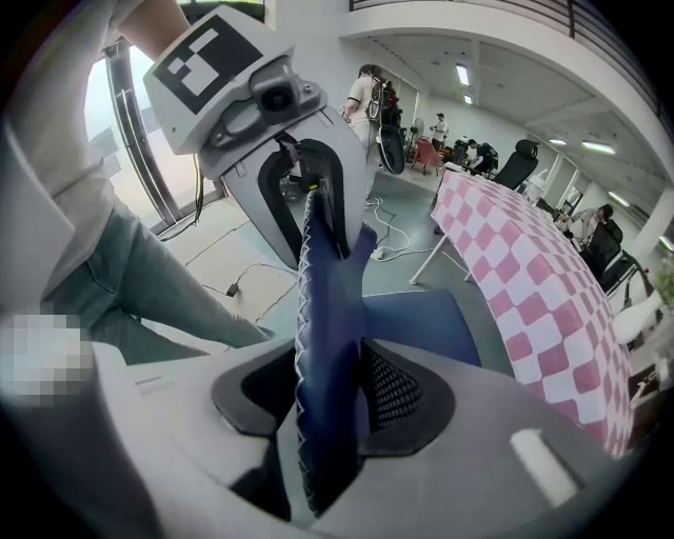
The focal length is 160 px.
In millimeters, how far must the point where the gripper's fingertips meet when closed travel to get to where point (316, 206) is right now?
107

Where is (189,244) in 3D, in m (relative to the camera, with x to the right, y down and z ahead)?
(-1.496, -0.193, 1.273)

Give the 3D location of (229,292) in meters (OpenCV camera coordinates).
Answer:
(-0.723, 0.194, 0.952)

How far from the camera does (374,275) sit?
110.2cm

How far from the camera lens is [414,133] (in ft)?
11.633

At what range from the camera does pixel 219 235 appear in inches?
53.58

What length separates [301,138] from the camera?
0.091 metres

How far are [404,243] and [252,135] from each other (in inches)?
56.81

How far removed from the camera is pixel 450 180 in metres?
0.555

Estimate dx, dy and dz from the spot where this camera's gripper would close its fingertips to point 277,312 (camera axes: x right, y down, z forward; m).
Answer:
(-0.335, 0.234, 0.778)

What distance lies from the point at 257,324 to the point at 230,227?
3.758 feet

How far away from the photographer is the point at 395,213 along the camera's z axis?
1728mm

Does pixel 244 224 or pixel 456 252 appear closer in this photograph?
pixel 456 252

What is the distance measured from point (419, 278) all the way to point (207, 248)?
5.996 feet

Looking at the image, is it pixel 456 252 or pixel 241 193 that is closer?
pixel 241 193

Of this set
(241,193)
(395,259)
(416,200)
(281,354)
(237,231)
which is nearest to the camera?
(281,354)

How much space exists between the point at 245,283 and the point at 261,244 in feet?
1.317

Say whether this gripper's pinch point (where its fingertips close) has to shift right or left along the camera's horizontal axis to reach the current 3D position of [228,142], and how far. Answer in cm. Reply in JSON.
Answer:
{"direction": "left", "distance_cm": 6.8}

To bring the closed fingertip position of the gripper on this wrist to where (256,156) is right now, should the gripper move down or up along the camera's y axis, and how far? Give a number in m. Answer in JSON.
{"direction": "up", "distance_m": 0.128}

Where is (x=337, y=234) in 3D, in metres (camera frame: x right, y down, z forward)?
(0.002, -0.022, 0.118)

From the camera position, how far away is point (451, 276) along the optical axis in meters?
1.099

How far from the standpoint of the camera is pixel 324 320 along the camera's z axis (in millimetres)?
85

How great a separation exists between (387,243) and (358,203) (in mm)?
1311

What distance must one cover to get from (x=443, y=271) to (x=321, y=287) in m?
1.365

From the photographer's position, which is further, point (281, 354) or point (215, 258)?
point (215, 258)

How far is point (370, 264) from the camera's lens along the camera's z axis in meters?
1.169

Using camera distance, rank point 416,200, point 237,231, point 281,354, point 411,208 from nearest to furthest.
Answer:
1. point 281,354
2. point 237,231
3. point 411,208
4. point 416,200
